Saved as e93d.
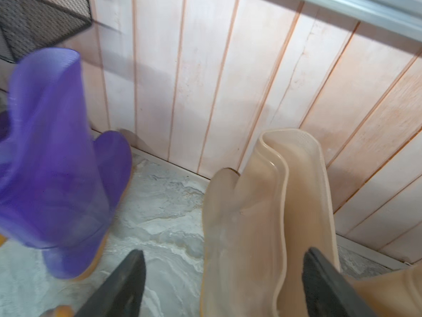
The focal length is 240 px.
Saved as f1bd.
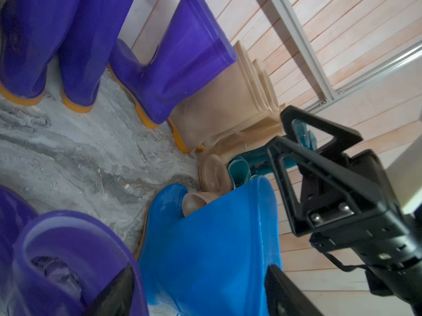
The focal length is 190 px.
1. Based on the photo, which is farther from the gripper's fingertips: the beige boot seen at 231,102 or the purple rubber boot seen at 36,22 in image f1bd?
beige boot
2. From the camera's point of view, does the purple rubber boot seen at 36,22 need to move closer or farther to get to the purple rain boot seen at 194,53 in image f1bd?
farther
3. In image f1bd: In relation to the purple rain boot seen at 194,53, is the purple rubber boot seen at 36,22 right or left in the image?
left
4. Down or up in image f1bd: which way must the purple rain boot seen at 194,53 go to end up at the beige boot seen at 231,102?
down
